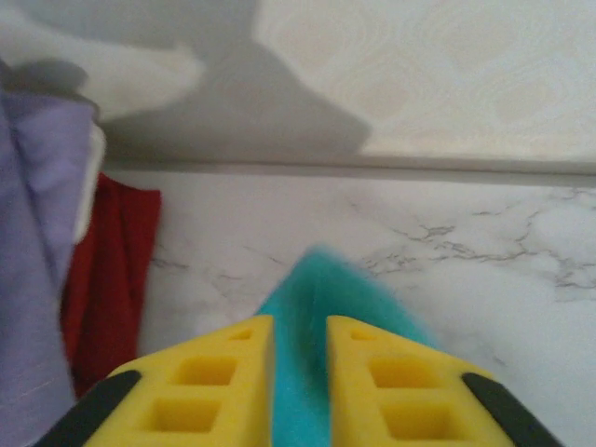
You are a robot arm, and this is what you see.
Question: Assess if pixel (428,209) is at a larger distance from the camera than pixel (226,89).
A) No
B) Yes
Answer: B) Yes

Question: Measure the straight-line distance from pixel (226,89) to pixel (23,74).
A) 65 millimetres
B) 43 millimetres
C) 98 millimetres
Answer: C) 98 millimetres

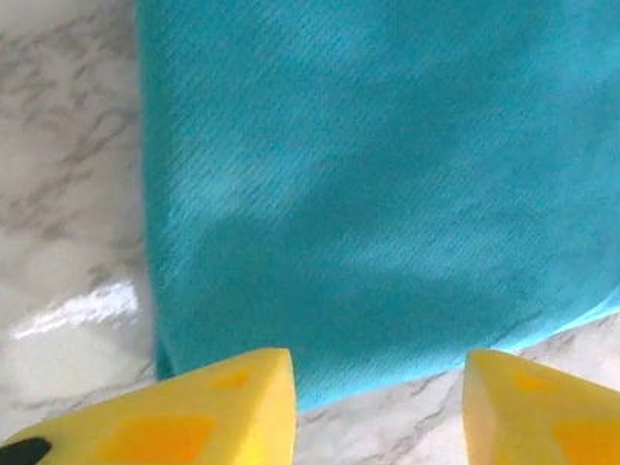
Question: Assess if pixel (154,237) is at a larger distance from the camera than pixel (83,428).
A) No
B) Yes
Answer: B) Yes

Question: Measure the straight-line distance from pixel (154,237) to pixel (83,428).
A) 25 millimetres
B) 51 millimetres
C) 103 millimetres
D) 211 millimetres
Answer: B) 51 millimetres

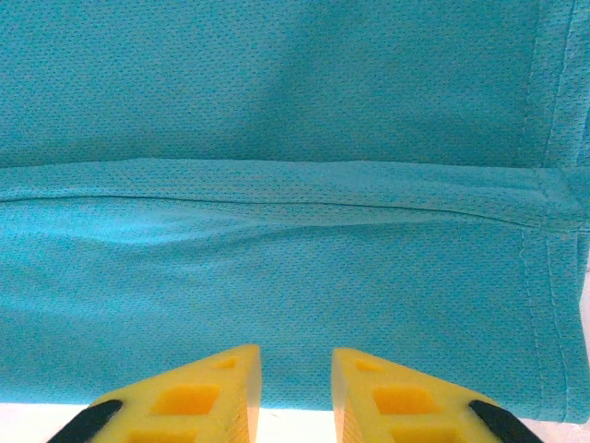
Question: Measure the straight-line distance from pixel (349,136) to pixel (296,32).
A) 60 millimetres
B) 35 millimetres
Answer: B) 35 millimetres

